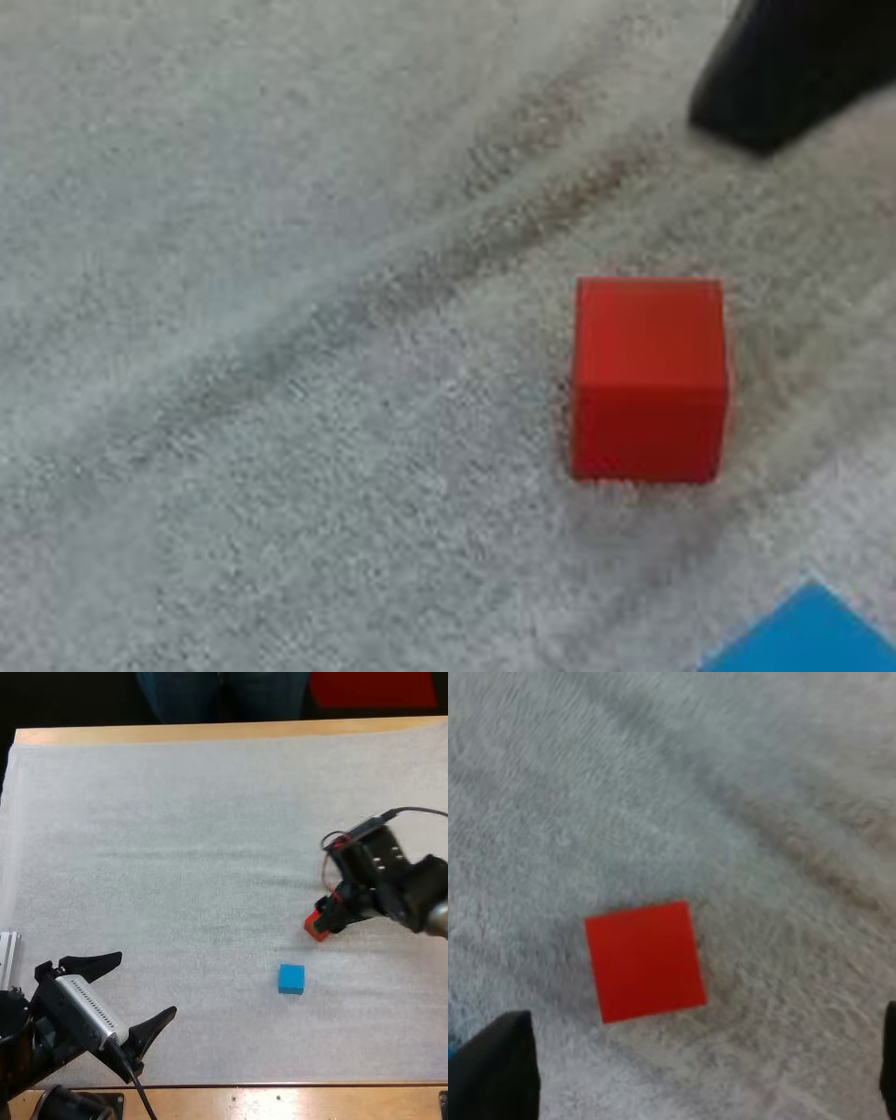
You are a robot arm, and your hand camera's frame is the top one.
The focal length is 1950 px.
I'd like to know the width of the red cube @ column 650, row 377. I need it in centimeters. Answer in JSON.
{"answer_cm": 4.2}
